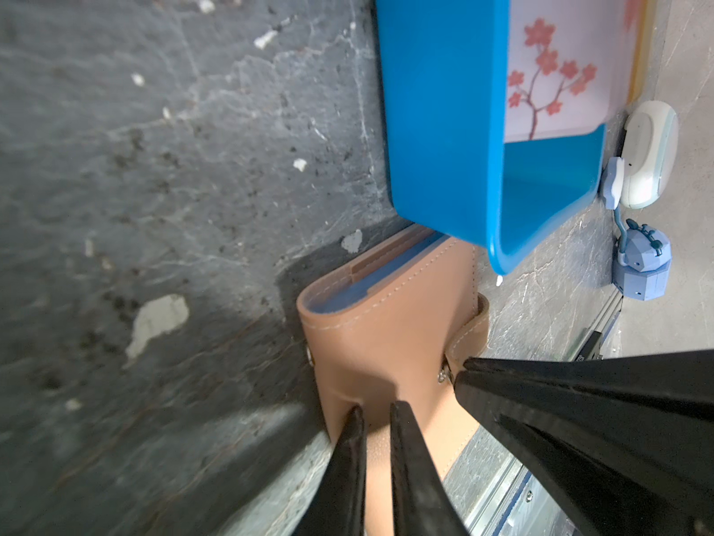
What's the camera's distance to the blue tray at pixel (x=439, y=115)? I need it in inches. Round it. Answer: 3 in
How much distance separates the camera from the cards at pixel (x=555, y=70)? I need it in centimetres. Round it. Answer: 6 cm
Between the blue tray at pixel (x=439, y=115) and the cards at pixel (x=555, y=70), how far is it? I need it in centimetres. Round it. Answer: 3 cm
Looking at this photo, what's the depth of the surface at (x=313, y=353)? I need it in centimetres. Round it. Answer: 8 cm
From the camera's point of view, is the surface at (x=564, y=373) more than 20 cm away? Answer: no
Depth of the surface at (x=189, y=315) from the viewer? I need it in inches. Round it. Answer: 3 in
